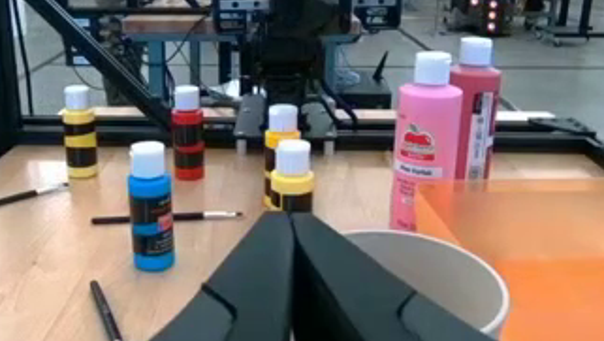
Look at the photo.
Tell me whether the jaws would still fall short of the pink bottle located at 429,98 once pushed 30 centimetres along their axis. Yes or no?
yes
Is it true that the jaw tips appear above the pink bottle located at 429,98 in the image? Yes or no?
No.
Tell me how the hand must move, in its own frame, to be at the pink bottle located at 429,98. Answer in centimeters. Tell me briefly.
You'd move 14.1 centimetres right, 8.6 centimetres down and 36.6 centimetres forward.
